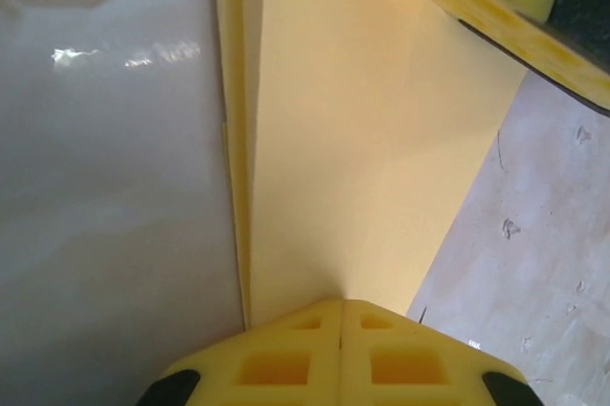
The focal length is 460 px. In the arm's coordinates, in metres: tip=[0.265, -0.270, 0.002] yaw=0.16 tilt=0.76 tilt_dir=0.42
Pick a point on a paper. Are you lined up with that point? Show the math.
Paper: at (355, 141)
Spot straight below the gripper: (338, 321)
Offset right in the picture ≈ 0.004 m
Offset up in the picture ≈ 0.038 m
Picture right, in the arm's axes = (cos(yaw), sin(yaw)) = (cos(0.16), sin(0.16)) = (0.987, 0.159)
Picture up, in the arm's axes = (-sin(yaw), cos(yaw)) = (-0.159, 0.987)
Move = offset right × picture right + offset up × picture up = 0.004 × (0.987, 0.159) + 0.038 × (-0.159, 0.987) = (-0.002, 0.038) m
Goal = tip + move = (0.265, -0.270) + (-0.002, 0.038) = (0.263, -0.232) m
Distance to move = √((-0.002)² + 0.038²) = 0.038 m
Lined up (within 0.02 m)? 0.038 ≥ 0.02, so no
